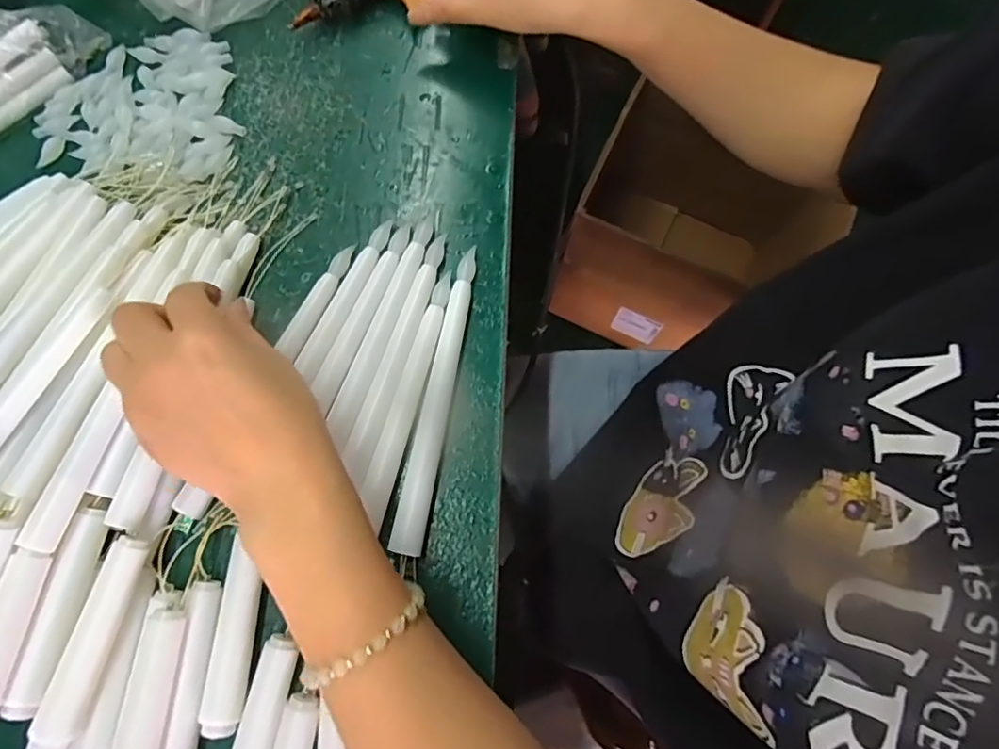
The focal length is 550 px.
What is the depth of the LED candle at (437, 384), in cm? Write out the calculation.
Edges: (466, 252), (403, 558)
Real size ≈ 17.3 cm
Size in the image = sqrt((466 - 403)^2 + (558 - 252)^2) = 312 px
Depth = focal length * real size / size in the image = 550 * 17.3 / 312 = 30.5 cm
